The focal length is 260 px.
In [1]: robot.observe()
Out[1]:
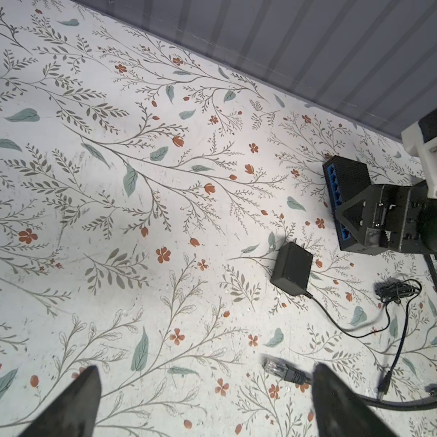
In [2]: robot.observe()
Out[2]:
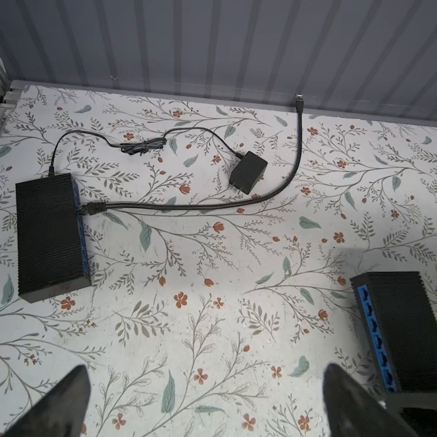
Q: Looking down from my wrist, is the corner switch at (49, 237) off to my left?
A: yep
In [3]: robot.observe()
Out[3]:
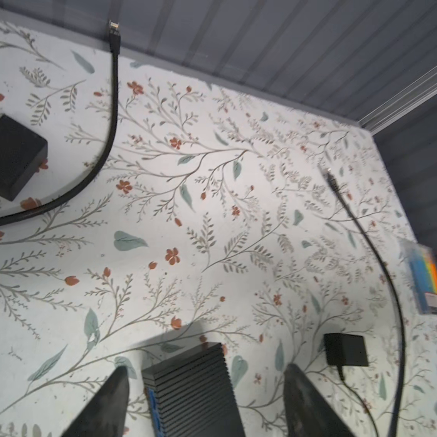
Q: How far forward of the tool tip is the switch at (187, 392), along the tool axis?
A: 6.9 cm
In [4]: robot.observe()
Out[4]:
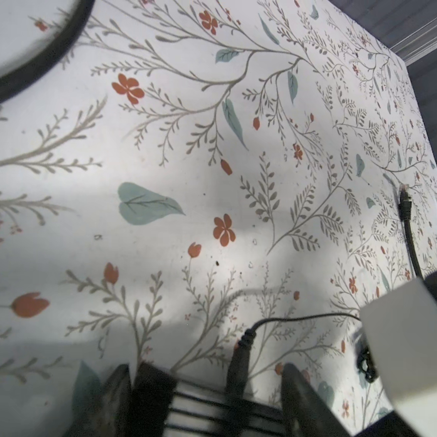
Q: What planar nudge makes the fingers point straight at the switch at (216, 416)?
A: right: 0.4 cm, down: 1.2 cm
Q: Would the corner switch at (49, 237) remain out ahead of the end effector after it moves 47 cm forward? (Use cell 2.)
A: nope
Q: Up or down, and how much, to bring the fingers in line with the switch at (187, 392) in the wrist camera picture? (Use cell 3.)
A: down: 11.1 cm
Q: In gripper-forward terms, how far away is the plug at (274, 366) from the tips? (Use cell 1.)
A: 12.3 cm
